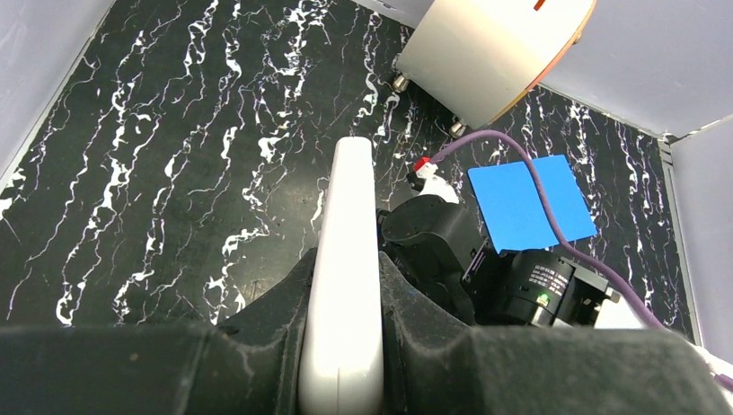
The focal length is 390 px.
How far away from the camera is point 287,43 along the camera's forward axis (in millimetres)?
618

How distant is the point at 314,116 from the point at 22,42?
0.349 metres

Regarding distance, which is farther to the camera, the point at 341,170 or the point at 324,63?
the point at 324,63

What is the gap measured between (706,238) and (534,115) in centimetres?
46.6

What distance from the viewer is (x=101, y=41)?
505 millimetres

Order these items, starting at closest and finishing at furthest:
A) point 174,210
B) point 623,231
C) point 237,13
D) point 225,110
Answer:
point 174,210 < point 225,110 < point 237,13 < point 623,231

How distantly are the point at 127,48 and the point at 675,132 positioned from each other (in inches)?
45.20

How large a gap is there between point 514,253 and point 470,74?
0.296 meters

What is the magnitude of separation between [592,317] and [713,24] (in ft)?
2.388

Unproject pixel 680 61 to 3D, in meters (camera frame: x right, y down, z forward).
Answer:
(0.609, -0.283, 0.768)

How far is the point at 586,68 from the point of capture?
0.811 m

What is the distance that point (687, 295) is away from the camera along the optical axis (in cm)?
77.4

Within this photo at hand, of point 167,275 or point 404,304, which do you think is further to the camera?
point 167,275

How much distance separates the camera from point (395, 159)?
62.0 cm

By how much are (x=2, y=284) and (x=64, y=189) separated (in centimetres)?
11.4

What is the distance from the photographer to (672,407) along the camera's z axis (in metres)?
0.032

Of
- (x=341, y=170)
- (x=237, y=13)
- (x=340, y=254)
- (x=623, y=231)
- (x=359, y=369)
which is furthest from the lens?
(x=623, y=231)

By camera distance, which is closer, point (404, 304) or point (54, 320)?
point (404, 304)

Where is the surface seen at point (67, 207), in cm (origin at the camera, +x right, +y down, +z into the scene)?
(-33.9, 0.0, 42.5)

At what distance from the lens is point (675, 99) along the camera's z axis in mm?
852

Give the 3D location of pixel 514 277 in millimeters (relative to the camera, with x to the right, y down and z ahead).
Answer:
(115, 54, 306)

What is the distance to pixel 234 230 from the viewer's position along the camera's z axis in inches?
19.18

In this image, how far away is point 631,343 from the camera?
0.115 ft
